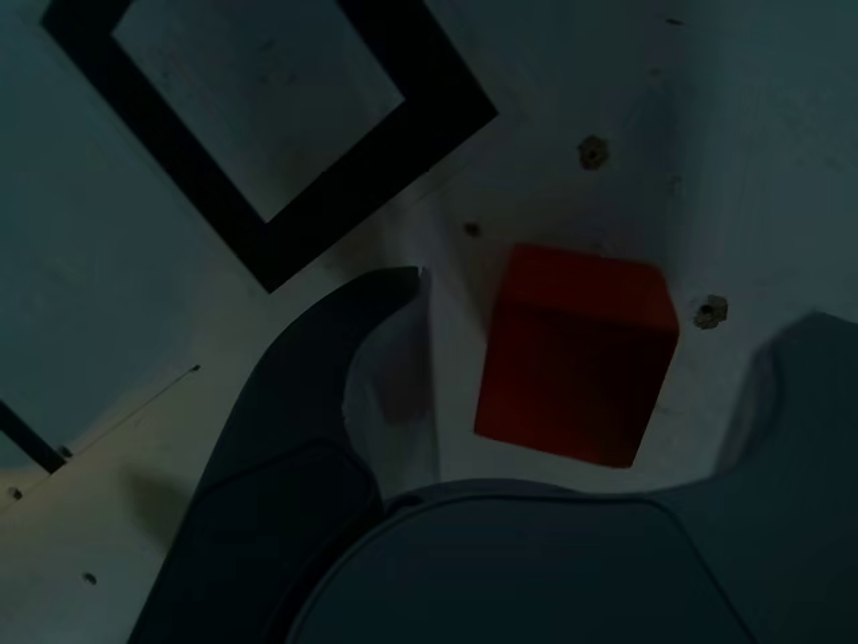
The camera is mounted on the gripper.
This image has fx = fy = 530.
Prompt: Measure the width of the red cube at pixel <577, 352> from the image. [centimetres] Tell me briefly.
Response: roughly 3.7 centimeters

